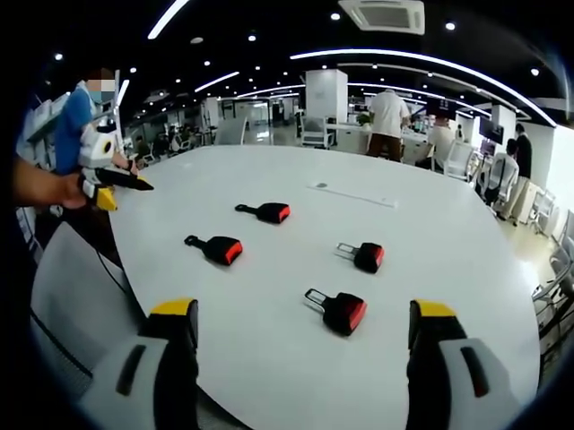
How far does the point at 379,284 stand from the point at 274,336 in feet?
0.592

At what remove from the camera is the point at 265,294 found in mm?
270

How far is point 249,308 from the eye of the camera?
24.6 centimetres

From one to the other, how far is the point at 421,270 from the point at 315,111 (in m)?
6.074

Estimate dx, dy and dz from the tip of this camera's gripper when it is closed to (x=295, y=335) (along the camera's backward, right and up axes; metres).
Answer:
(-0.085, -0.003, -0.087)

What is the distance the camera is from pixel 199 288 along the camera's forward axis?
0.274 metres

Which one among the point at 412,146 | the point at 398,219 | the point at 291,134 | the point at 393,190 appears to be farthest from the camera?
the point at 291,134

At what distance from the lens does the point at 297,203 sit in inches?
20.27

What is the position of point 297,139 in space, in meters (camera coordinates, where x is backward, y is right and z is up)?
(-5.155, 0.074, 2.339)

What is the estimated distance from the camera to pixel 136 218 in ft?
1.605

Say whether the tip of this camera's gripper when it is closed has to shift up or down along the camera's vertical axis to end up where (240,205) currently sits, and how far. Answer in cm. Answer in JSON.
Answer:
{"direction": "up", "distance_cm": 10.1}

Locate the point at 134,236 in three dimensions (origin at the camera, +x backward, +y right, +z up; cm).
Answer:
(-39.6, -45.7, -4.9)

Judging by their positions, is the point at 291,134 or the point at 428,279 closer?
the point at 428,279

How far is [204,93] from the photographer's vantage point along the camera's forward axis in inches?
213.47

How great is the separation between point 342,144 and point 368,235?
3277 mm

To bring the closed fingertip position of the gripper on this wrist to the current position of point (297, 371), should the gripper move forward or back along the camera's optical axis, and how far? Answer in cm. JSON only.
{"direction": "forward", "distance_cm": 4.2}

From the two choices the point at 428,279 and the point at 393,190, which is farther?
the point at 393,190

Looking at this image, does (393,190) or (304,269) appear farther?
(393,190)

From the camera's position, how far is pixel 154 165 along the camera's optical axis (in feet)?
4.279

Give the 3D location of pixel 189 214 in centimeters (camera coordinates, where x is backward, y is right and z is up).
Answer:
(-49.1, -30.6, 1.5)

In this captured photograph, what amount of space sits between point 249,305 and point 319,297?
4.07 inches

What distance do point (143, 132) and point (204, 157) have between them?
6.173 metres

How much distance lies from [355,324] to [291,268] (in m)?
0.148

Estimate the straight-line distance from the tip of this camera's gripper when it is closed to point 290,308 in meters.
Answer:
0.138

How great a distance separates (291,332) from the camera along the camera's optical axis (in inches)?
8.43

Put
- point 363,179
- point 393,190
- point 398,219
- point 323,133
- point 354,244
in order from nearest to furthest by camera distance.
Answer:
point 354,244 < point 398,219 < point 393,190 < point 363,179 < point 323,133

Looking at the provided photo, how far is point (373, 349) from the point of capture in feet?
0.593
